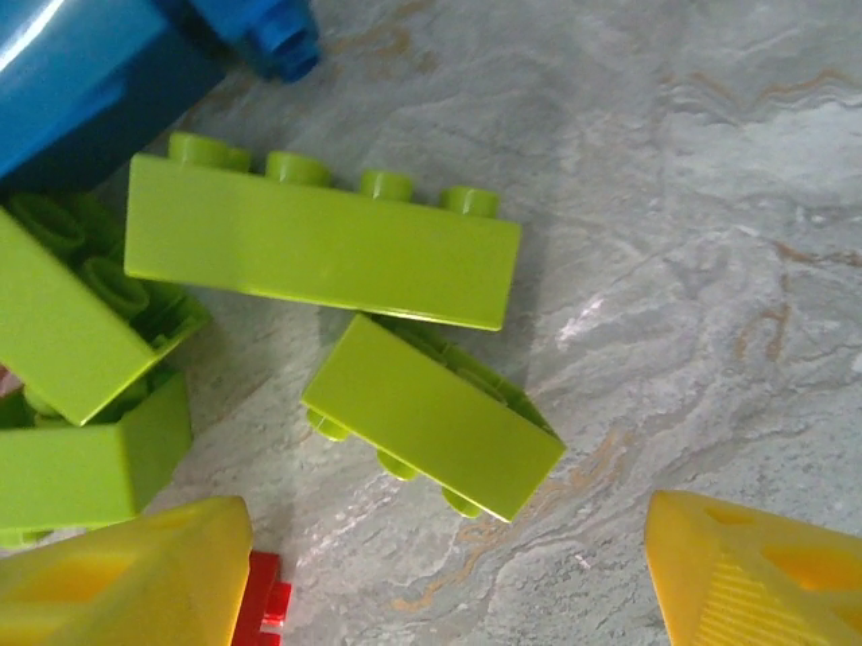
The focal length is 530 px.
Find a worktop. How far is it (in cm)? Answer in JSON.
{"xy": [701, 202], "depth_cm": 12.4}
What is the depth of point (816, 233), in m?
0.129
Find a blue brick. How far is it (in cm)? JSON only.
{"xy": [94, 81], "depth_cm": 7.8}
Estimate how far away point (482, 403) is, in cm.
10.1
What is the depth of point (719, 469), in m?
0.141
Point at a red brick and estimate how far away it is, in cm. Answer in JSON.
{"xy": [266, 608], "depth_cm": 12.4}
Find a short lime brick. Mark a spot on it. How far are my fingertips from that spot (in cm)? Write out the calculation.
Where the fingertips would meet: at (445, 522), depth ~ 9.3 cm
Short lime brick: at (431, 431), depth ~ 10.0 cm
Forward = object depth - fingertip depth = 10.0 - 9.3 = 0.7 cm
Right of the fingertips ~ -0.2 cm
Down from the fingertips ~ -1.5 cm
Distance = sqrt(forward**2 + right**2 + down**2) = sqrt(0.7**2 + (-0.2)**2 + (-1.5)**2) = 1.7 cm
